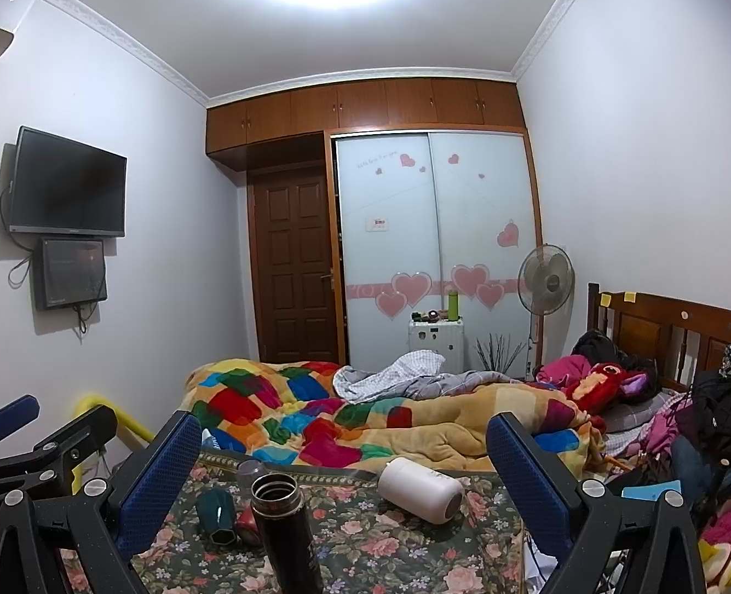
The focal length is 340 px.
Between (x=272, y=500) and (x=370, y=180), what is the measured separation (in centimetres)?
236.4

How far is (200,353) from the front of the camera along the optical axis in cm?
227.2

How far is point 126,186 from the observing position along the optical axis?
4.838ft

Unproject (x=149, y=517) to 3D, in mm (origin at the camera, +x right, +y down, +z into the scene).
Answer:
(-65, 66, 71)

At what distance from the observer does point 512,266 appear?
2.341 m

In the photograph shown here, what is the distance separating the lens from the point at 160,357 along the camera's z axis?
5.803 feet

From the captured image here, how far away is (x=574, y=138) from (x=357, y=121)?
1539mm

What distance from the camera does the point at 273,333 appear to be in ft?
10.397

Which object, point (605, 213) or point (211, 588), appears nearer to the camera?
point (211, 588)

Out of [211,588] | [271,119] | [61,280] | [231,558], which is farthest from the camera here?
[271,119]

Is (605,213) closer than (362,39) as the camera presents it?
Yes

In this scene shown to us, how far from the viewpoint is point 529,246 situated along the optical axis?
7.613 ft

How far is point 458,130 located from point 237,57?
1.680 meters

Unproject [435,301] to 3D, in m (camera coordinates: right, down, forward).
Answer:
(0.507, 0.028, 2.419)

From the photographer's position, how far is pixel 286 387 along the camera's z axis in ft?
4.095

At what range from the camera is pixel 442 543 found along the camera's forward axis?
1.366 ft

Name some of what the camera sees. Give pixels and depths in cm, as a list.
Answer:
- dark green cup (216, 512): 43.2 cm
- white cup (420, 489): 47.1 cm

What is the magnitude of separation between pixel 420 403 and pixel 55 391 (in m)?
1.466
